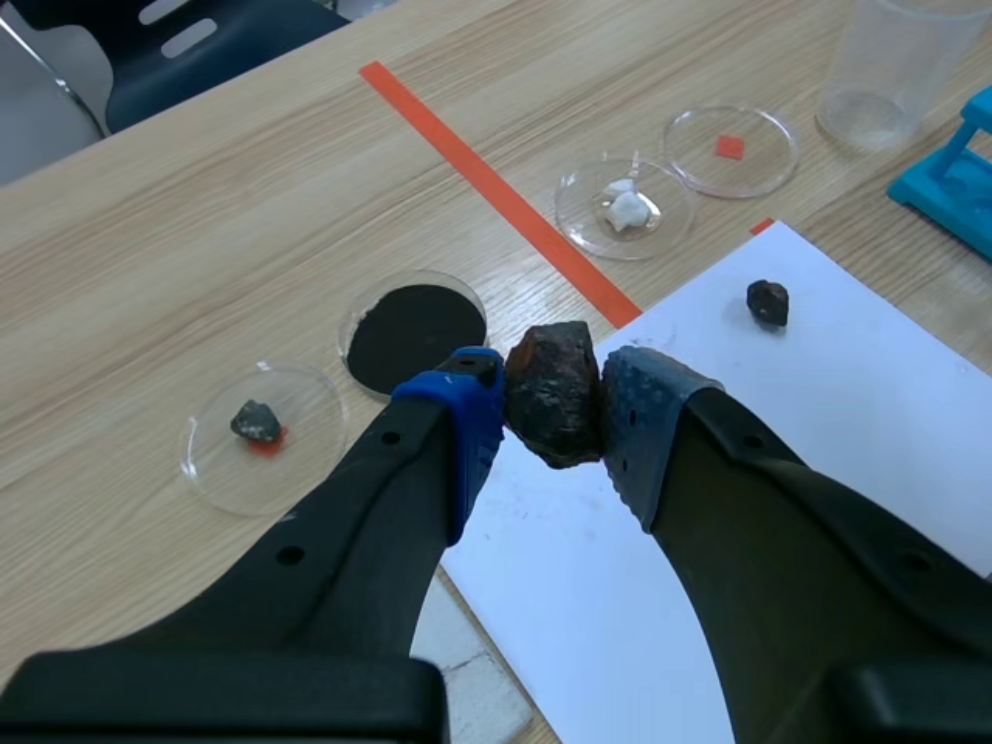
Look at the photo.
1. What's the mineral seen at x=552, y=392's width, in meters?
That'd be about 0.022 meters.
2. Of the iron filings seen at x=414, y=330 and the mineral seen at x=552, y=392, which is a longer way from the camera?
I think the iron filings.
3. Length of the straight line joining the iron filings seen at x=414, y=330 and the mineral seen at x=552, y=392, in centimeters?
The distance is about 24.0 centimeters.
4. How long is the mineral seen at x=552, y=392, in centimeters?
I make the mineral seen at x=552, y=392 about 3.4 centimeters.
